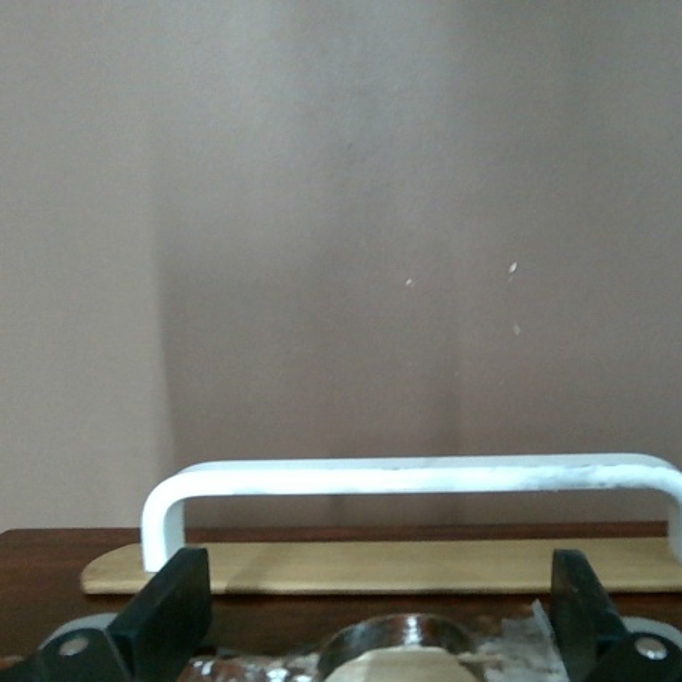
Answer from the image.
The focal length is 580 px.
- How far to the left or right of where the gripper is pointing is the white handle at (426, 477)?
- right 14 millimeters
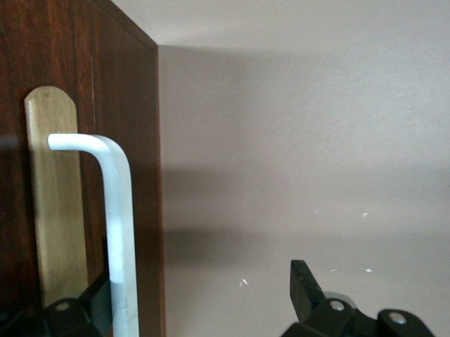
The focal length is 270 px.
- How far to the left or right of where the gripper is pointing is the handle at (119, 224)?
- left 37 millimeters
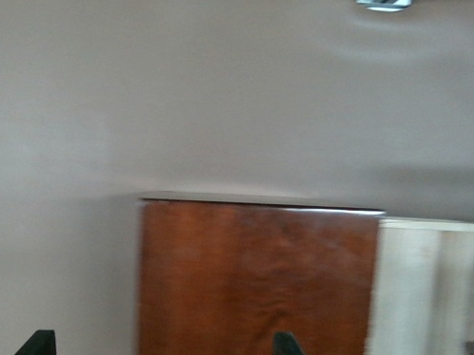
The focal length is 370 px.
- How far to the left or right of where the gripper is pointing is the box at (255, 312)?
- right 83 millimeters
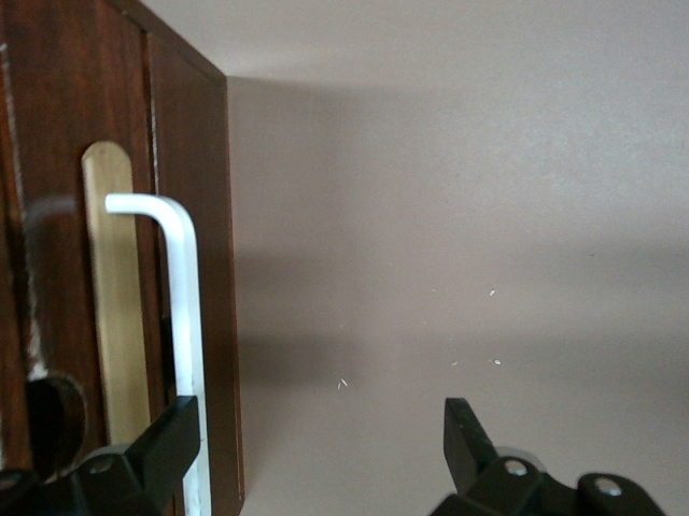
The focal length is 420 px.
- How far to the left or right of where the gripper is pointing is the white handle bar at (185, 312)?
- left 55 millimeters
